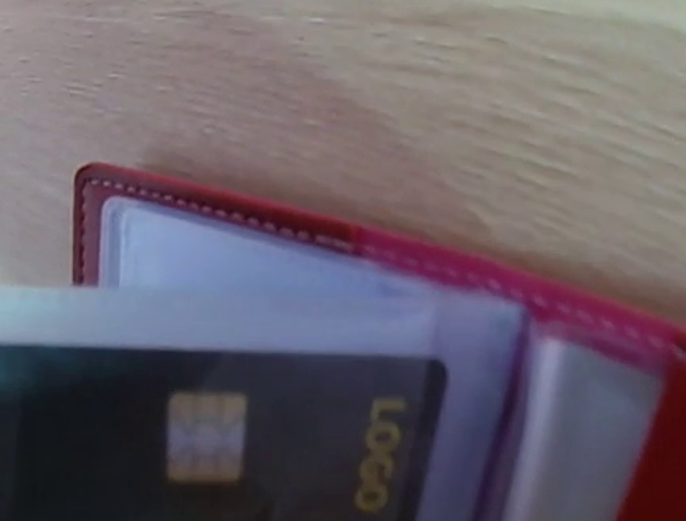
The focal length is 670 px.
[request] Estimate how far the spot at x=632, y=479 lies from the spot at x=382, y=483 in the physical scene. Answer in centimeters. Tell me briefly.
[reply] distance from the spot at x=382, y=483 to the spot at x=632, y=479 is roughly 3.0 centimetres
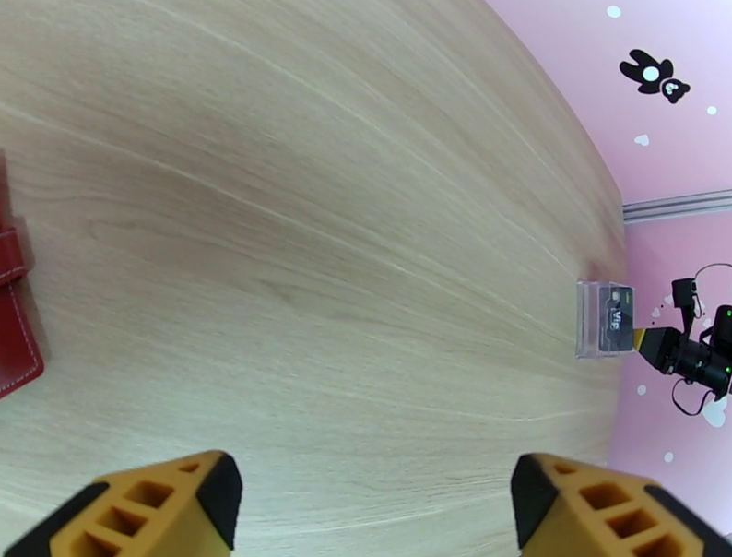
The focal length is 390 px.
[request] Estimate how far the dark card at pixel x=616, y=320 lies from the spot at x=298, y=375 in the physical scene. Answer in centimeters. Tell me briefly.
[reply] distance from the spot at x=298, y=375 to the dark card at pixel x=616, y=320 is roughly 46.8 centimetres
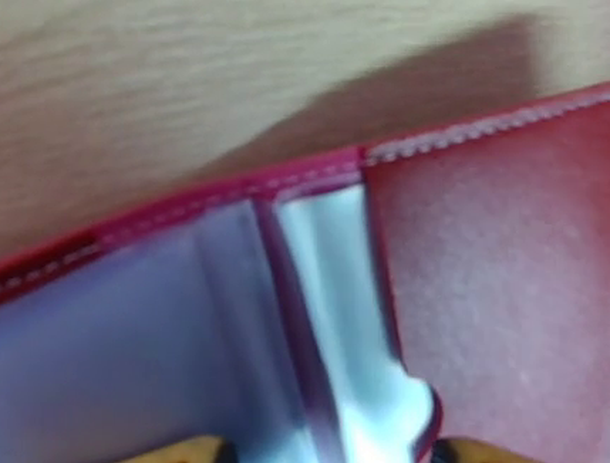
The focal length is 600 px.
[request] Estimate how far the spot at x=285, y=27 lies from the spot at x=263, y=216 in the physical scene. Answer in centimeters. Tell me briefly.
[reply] distance from the spot at x=263, y=216 to the spot at x=285, y=27 is roughly 2.9 centimetres
